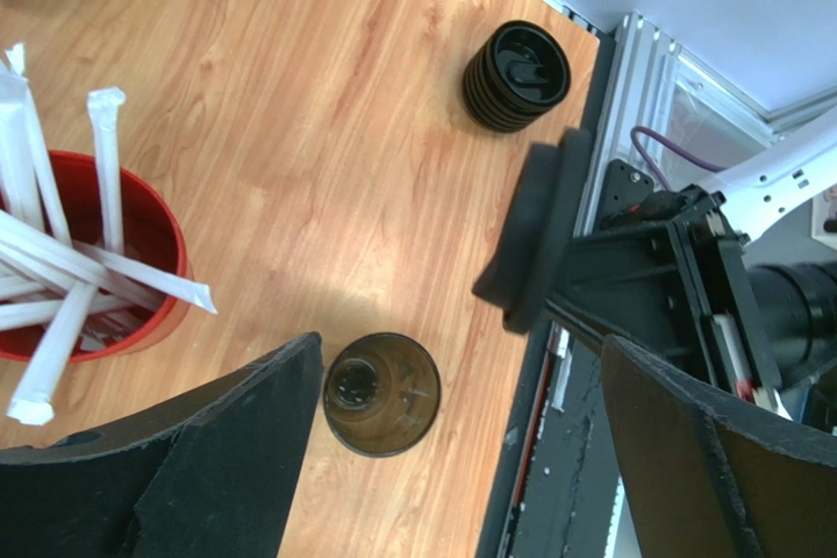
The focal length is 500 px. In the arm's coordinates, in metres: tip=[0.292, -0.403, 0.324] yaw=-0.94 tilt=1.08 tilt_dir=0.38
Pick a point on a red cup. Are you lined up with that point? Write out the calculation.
Red cup: at (155, 238)
Spot straight below the gripper: (311, 353)
Gap right in the image ≈ -0.116 m
Gap up in the image ≈ 0.076 m
Image right, in the arm's axes = (cos(yaw), sin(yaw)) = (cos(-0.94), sin(-0.94)) = (0.590, -0.808)
Image up, in the arm's axes = (-sin(yaw), cos(yaw)) = (0.808, 0.590)
Move = gap right * image right + gap up * image up = -0.116 * (0.590, -0.808) + 0.076 * (0.808, 0.590) = (-0.007, 0.139) m
New position = tip + move = (0.292, -0.403) + (-0.007, 0.139) = (0.285, -0.264) m
Distance to move = sqrt((-0.007)^2 + 0.139^2) = 0.139 m
Lined up (within 0.02 m)? 0.139 >= 0.02, so no
